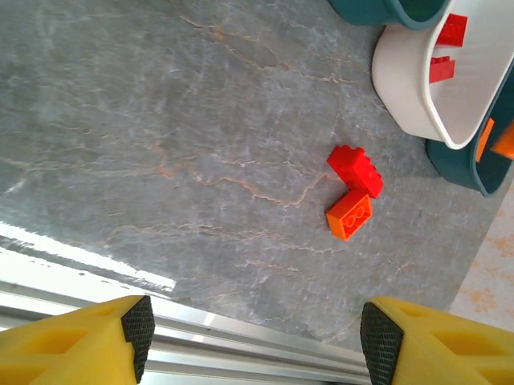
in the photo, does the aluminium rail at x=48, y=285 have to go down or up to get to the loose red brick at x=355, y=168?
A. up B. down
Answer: A
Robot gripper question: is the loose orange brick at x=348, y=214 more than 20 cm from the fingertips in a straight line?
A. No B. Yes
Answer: B
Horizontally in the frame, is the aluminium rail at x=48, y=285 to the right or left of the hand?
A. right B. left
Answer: B
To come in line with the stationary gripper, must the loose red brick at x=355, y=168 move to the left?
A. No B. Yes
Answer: B
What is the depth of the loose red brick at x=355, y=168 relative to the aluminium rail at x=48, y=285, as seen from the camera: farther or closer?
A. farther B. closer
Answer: A
